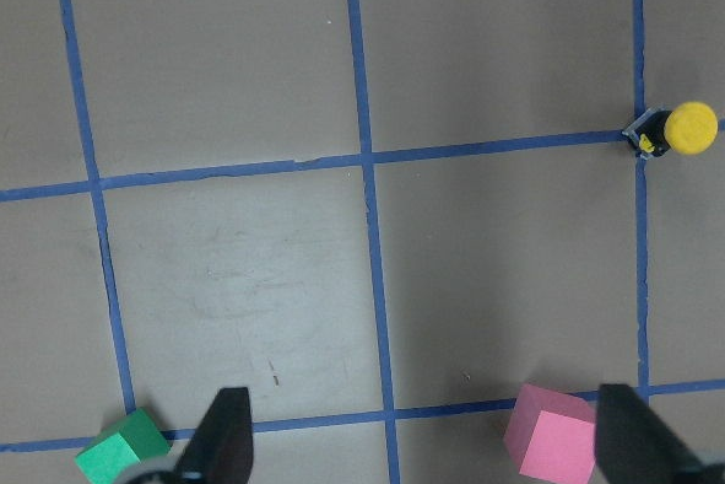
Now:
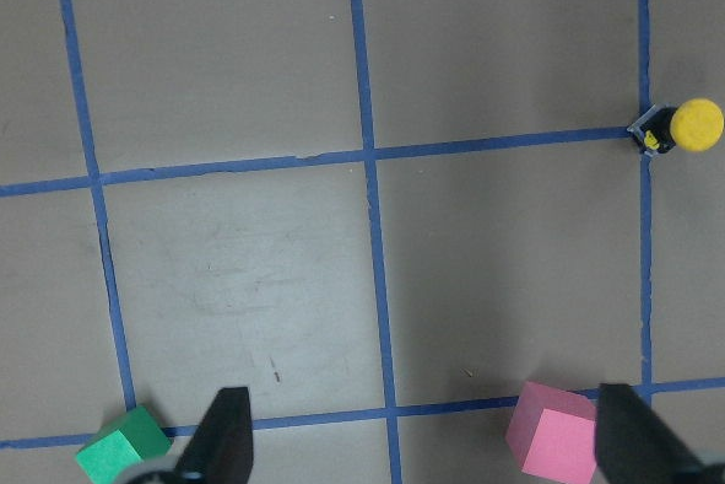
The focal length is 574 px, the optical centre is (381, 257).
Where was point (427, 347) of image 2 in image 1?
[425, 349]
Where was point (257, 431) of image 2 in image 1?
[256, 434]
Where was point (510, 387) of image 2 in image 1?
[508, 390]
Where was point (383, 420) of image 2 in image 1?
[381, 423]
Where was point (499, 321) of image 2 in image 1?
[497, 323]
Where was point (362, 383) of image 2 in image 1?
[360, 386]
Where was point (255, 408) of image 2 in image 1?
[255, 410]
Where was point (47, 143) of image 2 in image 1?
[47, 148]
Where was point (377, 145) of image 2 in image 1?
[374, 149]
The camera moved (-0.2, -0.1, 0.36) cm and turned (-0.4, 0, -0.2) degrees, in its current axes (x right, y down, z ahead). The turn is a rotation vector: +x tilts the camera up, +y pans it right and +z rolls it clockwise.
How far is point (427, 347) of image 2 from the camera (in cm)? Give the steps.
Match in image 1: (425, 349)
Lens distortion: small
Corrected for the turn = (425, 349) rotated by (0.4, 0, 0.2) degrees = (425, 345)
Disparity in x = 425 - 427 = -2 px, too small to triangulate
Depth ≈ 52.7 cm
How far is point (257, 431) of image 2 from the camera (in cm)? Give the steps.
Match in image 1: (256, 434)
Lens distortion: small
Corrected for the turn = (256, 434) rotated by (0.4, 0, 0.2) degrees = (256, 429)
Disparity in y = 429 - 431 = -2 px, too small to triangulate
Depth ≈ 53.9 cm
